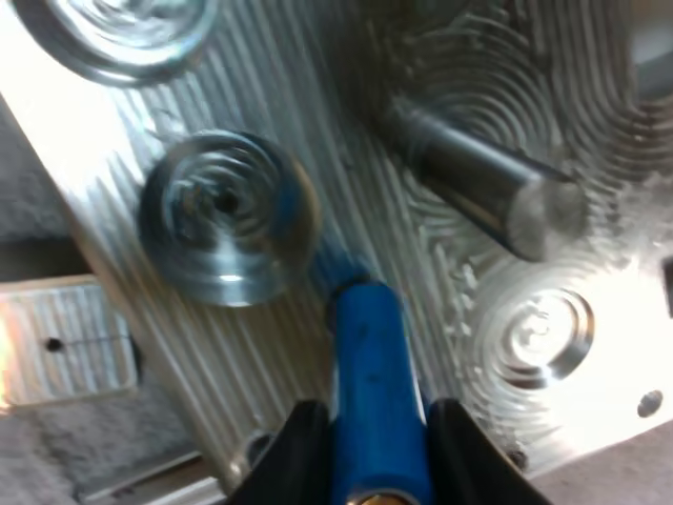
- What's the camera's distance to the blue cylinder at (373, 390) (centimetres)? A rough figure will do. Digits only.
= 10
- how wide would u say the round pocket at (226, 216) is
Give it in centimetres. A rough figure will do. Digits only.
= 4
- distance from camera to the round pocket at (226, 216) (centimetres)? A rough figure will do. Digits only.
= 15
